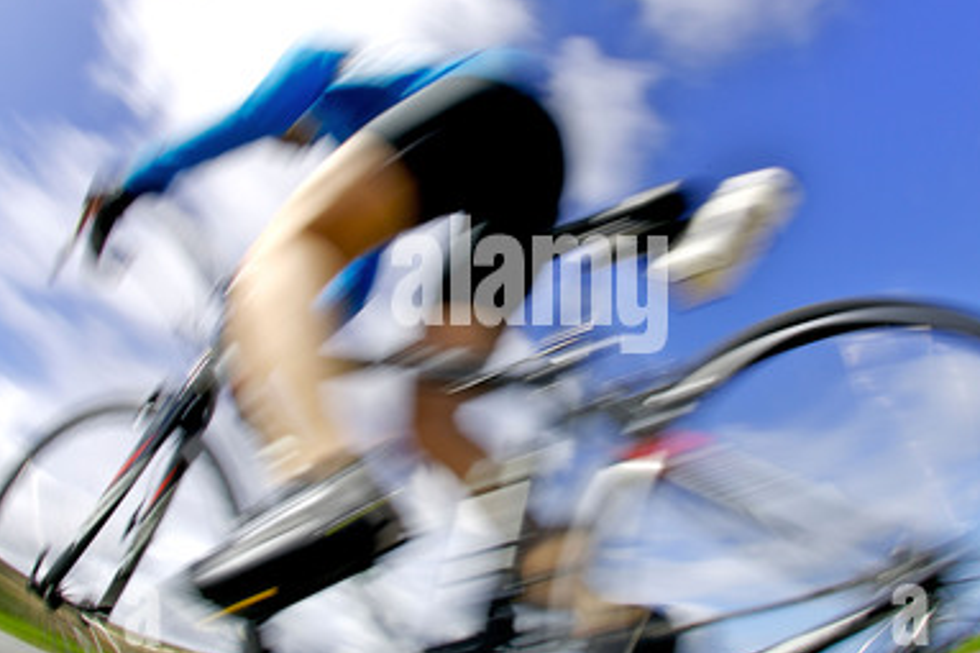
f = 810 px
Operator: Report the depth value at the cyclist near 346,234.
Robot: 1035 mm
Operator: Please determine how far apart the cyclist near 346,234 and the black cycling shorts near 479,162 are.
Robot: 198 mm
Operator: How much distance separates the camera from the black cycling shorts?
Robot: 1070 mm
